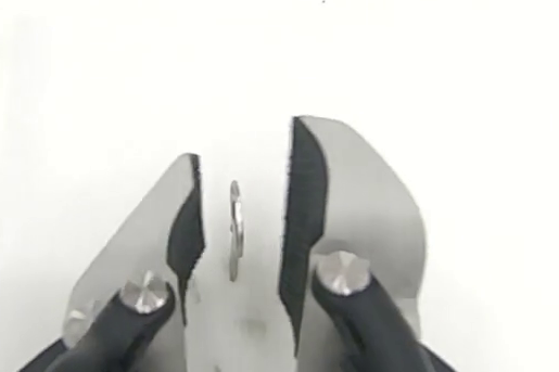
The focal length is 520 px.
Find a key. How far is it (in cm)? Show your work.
Position in the image: (236, 235)
Endpoints: (236, 180), (236, 280)
Size in pixels = 280 - 180 = 100 px
Actual size: about 2.9 cm
Distance from the camera = focal length * actual size / size in pixels = 520 * 2.9 / 100 = 15.1 cm
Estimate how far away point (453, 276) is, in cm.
15.2
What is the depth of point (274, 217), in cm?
15.5
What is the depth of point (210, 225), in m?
0.154
